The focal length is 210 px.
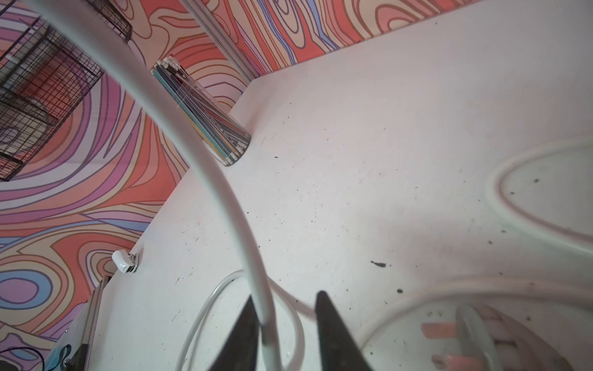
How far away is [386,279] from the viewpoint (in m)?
0.150

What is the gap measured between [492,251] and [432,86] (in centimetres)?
16.1

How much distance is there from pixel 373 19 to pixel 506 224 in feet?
1.187

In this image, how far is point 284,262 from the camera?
21.5 centimetres

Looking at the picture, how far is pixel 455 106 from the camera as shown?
0.186 m

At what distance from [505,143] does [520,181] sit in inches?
1.18

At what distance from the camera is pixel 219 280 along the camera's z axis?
0.266m

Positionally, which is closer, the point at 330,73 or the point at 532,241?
the point at 532,241

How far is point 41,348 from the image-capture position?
547 mm

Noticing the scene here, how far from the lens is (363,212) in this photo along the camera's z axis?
189mm

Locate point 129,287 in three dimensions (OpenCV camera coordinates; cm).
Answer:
(-33.1, 20.2, 43.7)

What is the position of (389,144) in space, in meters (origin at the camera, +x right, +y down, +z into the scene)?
(0.104, -0.039, 0.210)

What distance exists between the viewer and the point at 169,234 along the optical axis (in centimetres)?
44.6

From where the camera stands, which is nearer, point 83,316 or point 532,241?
point 532,241

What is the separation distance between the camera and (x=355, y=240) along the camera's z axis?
7.08 inches

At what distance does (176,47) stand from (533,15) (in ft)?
2.277

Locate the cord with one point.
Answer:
[224,192]

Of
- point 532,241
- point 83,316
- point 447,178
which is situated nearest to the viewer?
point 532,241
